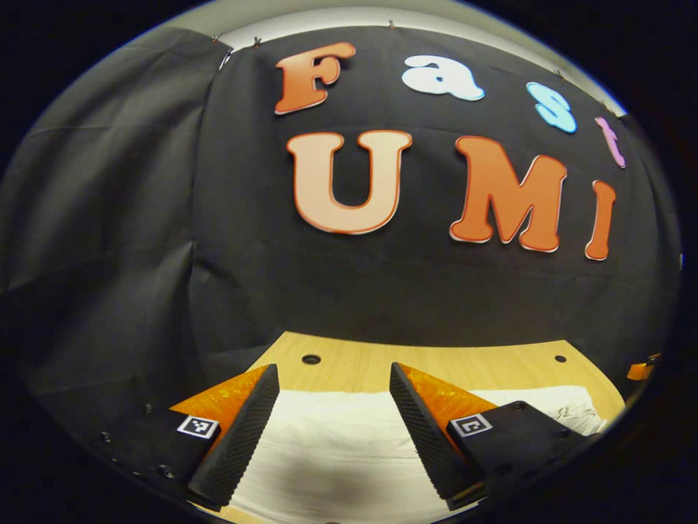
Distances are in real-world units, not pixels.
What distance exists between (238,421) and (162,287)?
0.674 m

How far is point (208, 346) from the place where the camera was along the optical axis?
0.641m

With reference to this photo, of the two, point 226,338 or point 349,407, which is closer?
point 349,407

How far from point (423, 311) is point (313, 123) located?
678 millimetres

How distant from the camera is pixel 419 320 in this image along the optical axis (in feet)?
2.116

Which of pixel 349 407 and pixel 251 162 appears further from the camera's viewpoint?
pixel 251 162

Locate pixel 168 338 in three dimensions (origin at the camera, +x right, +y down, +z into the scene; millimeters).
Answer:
(-557, 273, 515)

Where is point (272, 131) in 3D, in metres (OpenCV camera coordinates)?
(-0.213, -0.431, 0.539)

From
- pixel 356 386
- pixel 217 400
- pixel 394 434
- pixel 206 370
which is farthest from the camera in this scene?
pixel 206 370

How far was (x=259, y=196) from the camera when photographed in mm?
600

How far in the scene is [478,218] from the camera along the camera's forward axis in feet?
1.687

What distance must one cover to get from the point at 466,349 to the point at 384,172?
670mm

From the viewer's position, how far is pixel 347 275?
0.635 m

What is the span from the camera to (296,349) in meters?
0.631

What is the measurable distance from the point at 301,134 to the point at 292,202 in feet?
0.741

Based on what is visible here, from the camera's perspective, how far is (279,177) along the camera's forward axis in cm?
58.0

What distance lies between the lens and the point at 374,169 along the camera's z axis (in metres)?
0.536

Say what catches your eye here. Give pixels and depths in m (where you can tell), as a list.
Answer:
- wooden table (420,364): 0.582 m
- white trousers (333,451)
